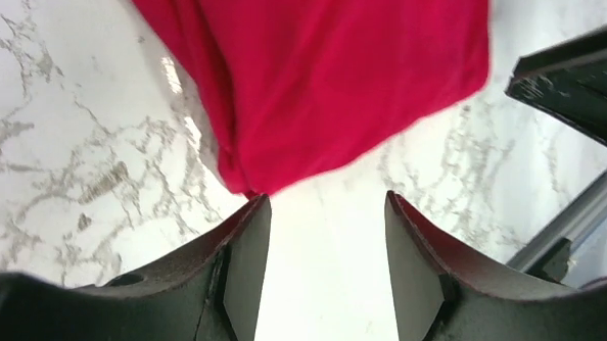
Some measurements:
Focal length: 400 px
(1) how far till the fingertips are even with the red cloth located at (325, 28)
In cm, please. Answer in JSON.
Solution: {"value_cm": 11.3}
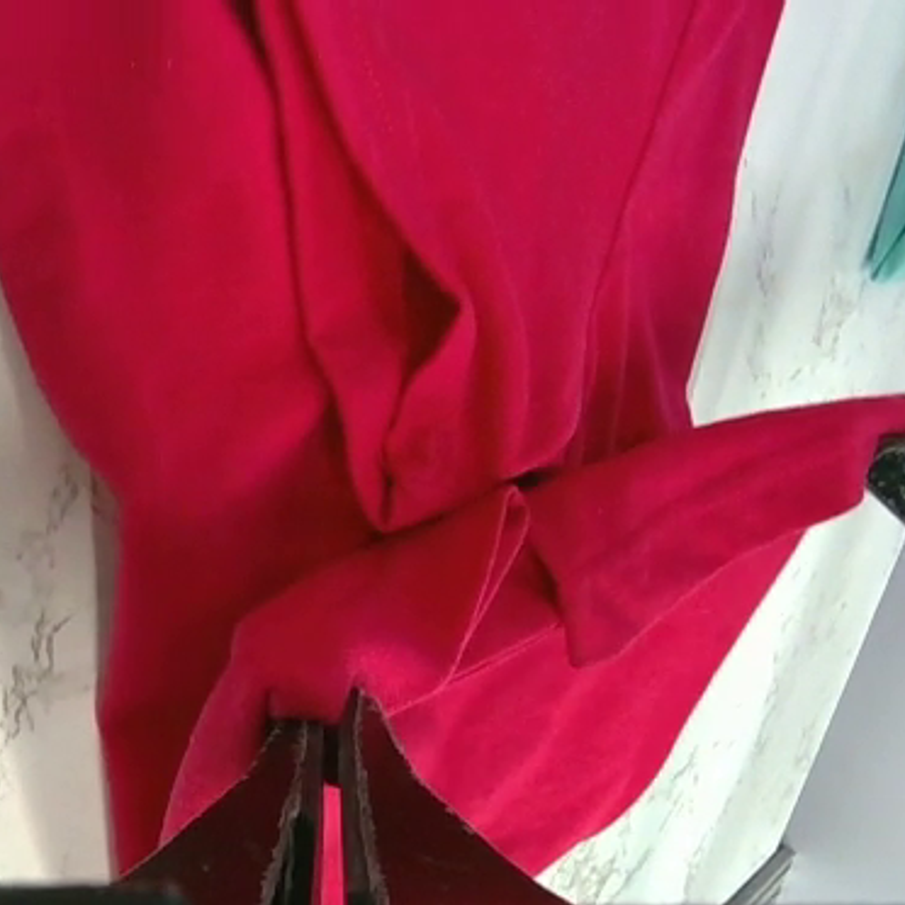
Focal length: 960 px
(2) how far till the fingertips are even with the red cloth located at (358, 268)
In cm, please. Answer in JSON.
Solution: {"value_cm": 7.5}
